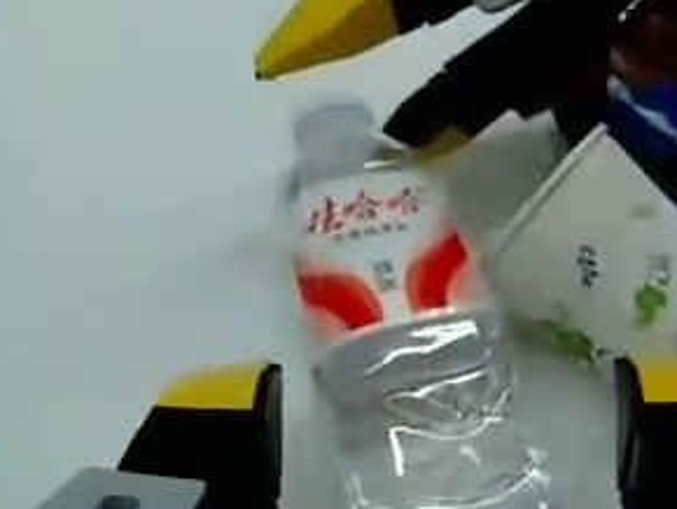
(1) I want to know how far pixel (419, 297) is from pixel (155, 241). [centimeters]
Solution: 12.1 cm
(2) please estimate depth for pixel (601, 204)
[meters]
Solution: 0.122 m
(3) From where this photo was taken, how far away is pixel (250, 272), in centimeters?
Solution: 18.7 cm
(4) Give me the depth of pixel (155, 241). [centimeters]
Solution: 19.3 cm
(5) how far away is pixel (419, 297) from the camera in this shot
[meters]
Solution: 0.117 m
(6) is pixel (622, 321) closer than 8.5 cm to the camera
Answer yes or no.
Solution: no
